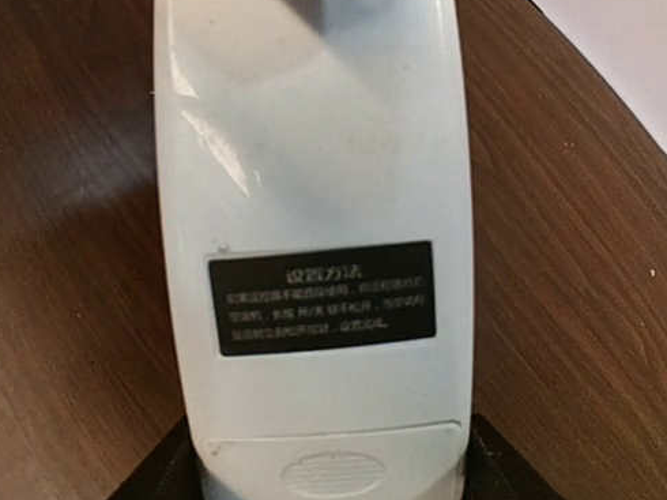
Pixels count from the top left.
For the TCP to aim directly at the black label, the required in-plane correction is 0.00 m to the right and 0.04 m up.
Along the gripper's own axes, the white remote control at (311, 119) is offset from the fingertips by 0.00 m to the left, 0.07 m up and 0.01 m forward.
From the viewpoint of this photo, the black label is 0.07 m away.
